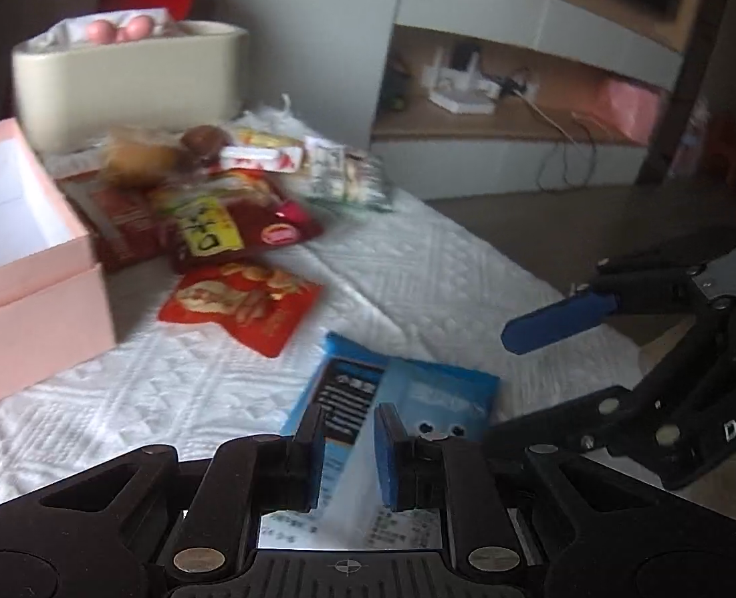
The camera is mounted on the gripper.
**is the point at (444,452) more distant from the lens than the point at (164,188)
A: Yes B: No**
B: No

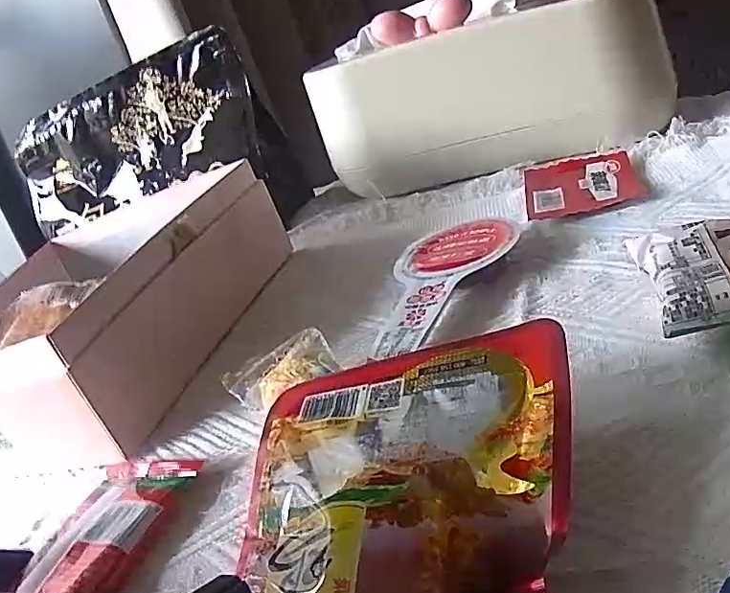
**is the point at (77,413) more distant from the lens than the point at (196,577)
A: Yes B: No**
A: Yes

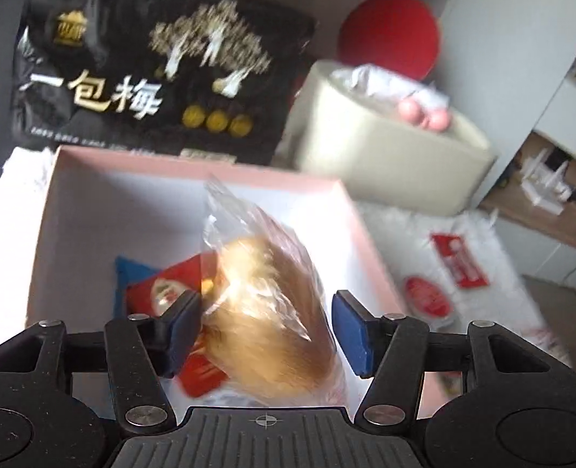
**is the point at (217,127) more distant from the lens than the point at (52,332)
A: Yes B: No**
A: Yes

